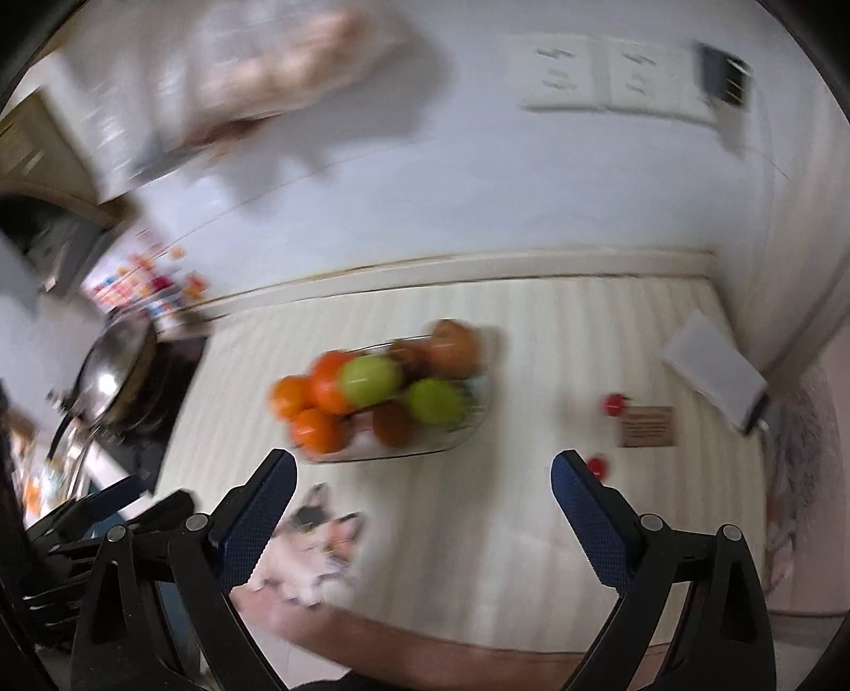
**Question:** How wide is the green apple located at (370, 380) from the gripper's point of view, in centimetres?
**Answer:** 6.8 cm.

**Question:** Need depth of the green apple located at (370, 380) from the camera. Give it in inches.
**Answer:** 13.2 in.

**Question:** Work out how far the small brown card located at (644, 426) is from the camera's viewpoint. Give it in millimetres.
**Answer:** 306 mm.

